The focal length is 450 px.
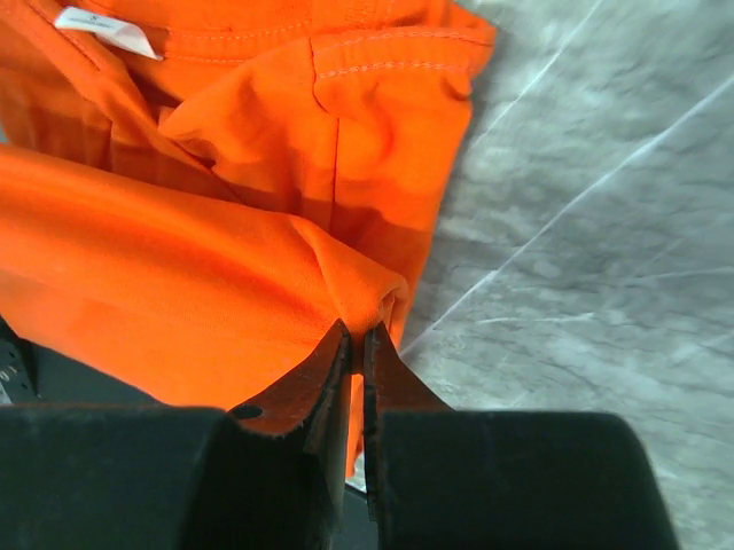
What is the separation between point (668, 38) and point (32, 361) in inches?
18.05

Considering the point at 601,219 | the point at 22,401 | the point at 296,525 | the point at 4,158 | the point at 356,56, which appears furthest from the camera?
the point at 22,401

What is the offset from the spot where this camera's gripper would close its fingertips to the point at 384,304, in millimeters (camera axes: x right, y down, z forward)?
(8, -8, 1)

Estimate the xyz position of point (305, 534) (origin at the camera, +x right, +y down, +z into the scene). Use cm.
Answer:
(-1.1, 3.9, 6.7)

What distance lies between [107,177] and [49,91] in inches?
2.51

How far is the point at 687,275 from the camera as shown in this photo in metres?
0.155

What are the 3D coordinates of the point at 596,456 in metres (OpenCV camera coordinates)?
(0.016, 0.013, 0.031)

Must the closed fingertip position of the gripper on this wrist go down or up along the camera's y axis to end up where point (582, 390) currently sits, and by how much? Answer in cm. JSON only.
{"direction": "down", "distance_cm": 3.3}

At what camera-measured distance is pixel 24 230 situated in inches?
6.88

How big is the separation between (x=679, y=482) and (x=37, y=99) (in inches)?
13.20

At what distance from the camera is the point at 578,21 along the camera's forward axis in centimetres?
12.9

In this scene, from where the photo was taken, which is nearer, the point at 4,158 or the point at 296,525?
the point at 296,525

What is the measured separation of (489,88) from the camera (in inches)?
5.75

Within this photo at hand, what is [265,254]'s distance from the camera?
0.155m

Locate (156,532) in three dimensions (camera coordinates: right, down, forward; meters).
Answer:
(-0.014, 0.017, 0.029)

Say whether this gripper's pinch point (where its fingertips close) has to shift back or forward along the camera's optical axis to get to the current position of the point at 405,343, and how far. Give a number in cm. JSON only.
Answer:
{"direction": "forward", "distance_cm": 6.7}

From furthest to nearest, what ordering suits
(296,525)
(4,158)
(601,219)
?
(4,158)
(601,219)
(296,525)

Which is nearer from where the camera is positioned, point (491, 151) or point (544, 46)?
point (544, 46)

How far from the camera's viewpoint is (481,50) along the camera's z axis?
0.415ft

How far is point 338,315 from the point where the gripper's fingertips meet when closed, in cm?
0.8

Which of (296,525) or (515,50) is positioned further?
(515,50)

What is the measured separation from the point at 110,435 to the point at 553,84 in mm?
148

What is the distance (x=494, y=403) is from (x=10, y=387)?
0.410 metres

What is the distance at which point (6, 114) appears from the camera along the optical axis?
200mm

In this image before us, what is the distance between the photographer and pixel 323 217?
0.555 ft

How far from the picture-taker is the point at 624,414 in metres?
0.194

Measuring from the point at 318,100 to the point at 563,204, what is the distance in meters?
0.091
